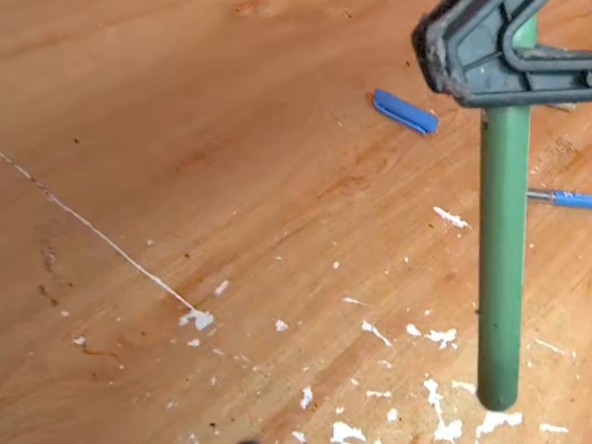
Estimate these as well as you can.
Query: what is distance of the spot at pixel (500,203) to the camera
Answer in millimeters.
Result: The depth is 133 millimeters.
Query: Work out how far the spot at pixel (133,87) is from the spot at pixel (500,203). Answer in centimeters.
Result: I get 41.4 centimeters.
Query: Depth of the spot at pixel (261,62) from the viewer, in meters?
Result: The spot at pixel (261,62) sits about 0.529 meters away.
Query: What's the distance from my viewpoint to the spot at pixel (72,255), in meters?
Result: It's roughly 0.430 meters from the lens.
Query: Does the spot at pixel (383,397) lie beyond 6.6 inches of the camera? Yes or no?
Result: yes
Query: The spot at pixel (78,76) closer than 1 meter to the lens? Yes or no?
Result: yes
